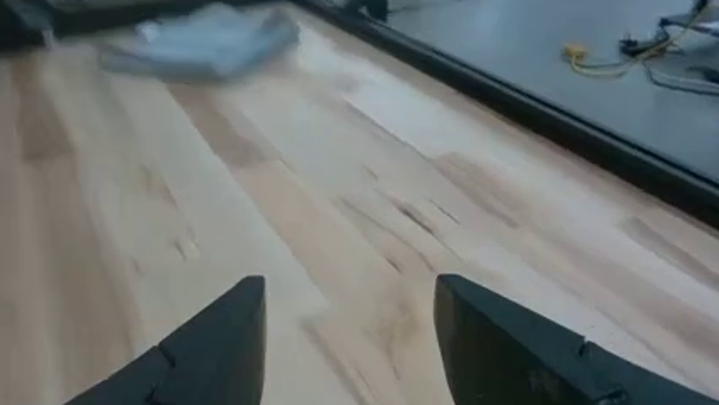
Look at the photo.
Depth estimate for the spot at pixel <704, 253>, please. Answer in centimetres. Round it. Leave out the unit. 32
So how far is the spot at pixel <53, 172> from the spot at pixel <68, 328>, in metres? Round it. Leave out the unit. 0.16
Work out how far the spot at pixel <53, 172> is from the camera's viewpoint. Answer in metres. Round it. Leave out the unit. 0.37
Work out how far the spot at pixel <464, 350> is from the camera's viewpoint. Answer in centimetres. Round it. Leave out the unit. 9
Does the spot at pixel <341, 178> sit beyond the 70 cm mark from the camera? No
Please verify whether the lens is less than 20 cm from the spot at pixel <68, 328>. No
